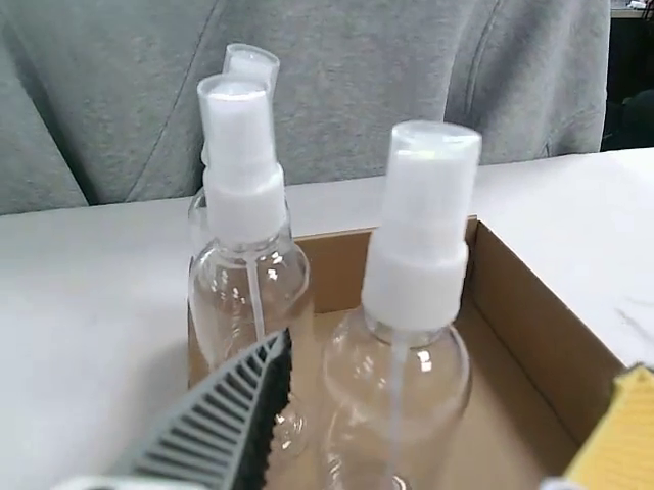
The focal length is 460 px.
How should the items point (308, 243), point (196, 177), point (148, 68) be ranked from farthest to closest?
point (196, 177) > point (148, 68) > point (308, 243)

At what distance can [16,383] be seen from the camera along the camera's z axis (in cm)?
23.2

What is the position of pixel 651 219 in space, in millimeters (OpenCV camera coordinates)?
(258, -21, 367)

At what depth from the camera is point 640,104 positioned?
1583 millimetres

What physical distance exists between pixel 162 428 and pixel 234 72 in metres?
0.12

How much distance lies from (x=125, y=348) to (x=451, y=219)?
0.702 ft

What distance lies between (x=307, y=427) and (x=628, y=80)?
91.32 inches

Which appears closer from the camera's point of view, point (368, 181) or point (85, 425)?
point (85, 425)

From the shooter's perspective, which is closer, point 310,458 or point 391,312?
point 391,312

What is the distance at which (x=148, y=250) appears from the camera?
0.33 meters

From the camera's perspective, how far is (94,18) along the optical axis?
293 mm

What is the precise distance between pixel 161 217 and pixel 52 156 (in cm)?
9.1

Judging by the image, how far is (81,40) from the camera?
0.989ft

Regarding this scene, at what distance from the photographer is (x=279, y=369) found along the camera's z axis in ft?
0.35

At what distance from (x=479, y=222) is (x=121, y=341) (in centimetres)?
21.0

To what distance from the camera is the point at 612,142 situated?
1730 millimetres

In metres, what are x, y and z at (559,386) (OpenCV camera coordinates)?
(0.105, 0.063, 0.209)

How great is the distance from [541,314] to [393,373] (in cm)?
12.9

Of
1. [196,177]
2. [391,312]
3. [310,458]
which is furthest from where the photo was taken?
[196,177]

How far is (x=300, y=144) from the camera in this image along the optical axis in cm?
38.0

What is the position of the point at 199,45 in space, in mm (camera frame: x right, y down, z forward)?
(-87, -137, 316)

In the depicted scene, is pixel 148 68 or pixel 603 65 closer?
pixel 148 68

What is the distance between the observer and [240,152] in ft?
0.41
